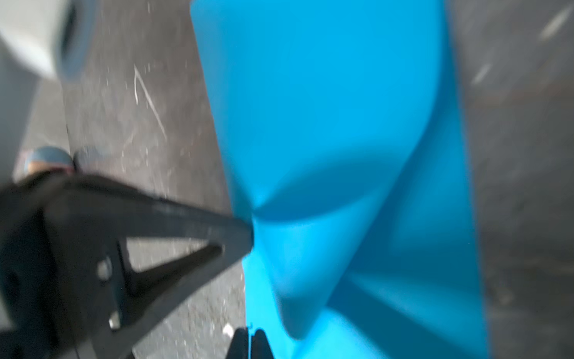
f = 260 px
Is the spot at (491, 215) less than 50mm from the camera?
(A) No
(B) Yes
=> A
From where this photo was taken, how far away is the spot at (405, 354)?
(A) 144mm
(B) 87mm
=> B
In the actual world, the spot at (412, 13) is how far from the spot at (491, 215)?
(A) 76mm
(B) 34mm
(C) 51mm
=> C
Camera distance of the spot at (412, 13)?
(A) 108mm
(B) 73mm
(C) 160mm
(D) 49mm
=> B
does the spot at (379, 341) sit further than 60mm away from the lens
(A) Yes
(B) No
=> A
What's the distance from my viewpoint to the spot at (465, 170)?
(A) 346mm
(B) 33mm
(C) 72mm
(D) 158mm
=> C
